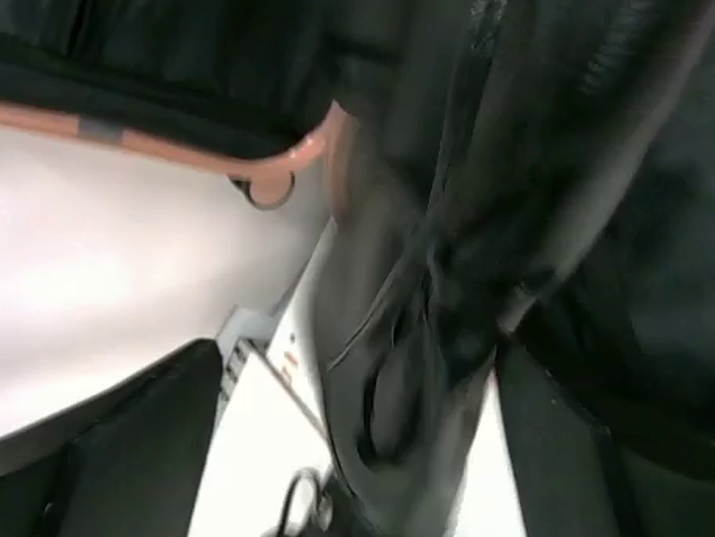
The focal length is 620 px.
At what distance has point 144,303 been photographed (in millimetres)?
705

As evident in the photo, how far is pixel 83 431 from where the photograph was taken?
8.9cm

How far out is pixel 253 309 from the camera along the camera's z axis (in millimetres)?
795

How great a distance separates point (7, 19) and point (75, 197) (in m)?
0.20

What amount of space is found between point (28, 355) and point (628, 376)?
0.58 m

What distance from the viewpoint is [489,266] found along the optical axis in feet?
0.42

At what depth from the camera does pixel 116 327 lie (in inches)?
27.47

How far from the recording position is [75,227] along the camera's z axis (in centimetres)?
61.5

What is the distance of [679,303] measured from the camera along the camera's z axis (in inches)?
15.46

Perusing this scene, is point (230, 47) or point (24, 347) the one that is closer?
point (230, 47)

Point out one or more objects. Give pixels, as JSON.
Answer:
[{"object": "black garment", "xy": [423, 358]}]

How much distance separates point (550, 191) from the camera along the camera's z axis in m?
0.12

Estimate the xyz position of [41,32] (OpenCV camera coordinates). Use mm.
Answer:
(-223, -167, 440)

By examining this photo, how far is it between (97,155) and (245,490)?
0.41m

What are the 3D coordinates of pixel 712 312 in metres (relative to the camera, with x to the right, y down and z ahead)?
(0.224, 0.028, 0.378)

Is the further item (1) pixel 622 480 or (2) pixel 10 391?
(2) pixel 10 391

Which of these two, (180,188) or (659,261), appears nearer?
(659,261)

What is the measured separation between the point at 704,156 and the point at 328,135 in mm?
300
